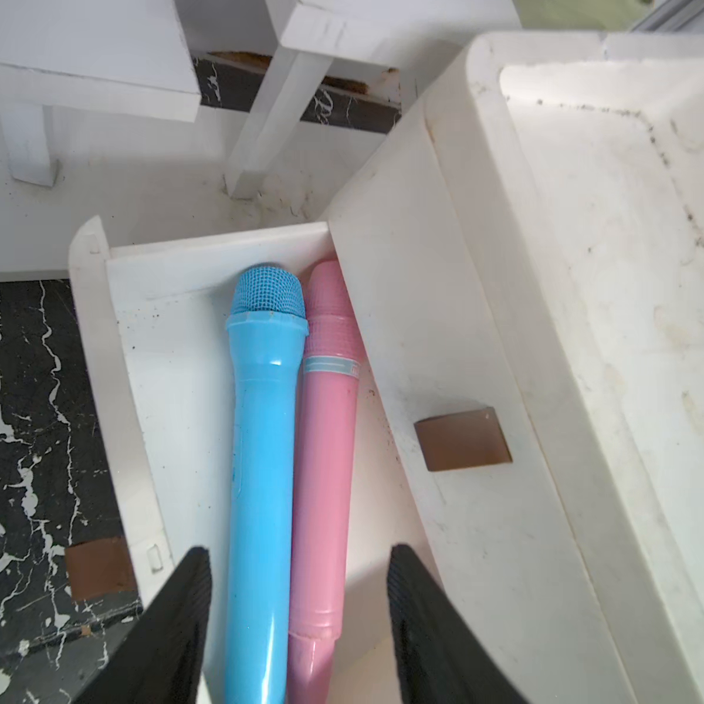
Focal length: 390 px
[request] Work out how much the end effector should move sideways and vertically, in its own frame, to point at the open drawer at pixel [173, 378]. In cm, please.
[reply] 7.6 cm to the left, then 3.3 cm down.
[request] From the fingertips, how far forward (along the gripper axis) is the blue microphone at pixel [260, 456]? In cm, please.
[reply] 10.0 cm.
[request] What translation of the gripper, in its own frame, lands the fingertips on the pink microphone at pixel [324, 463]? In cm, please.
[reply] 1.2 cm to the right, then 7.2 cm down, then 11.1 cm forward.
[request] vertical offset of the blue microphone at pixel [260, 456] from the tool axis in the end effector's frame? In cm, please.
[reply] 5.7 cm down.
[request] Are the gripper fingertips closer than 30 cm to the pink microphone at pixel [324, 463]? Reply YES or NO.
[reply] YES.
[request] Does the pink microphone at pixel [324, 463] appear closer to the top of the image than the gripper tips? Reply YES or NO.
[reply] YES.
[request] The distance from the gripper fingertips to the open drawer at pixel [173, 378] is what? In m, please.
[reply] 0.159 m.
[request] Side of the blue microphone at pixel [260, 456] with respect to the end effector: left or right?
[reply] Left.
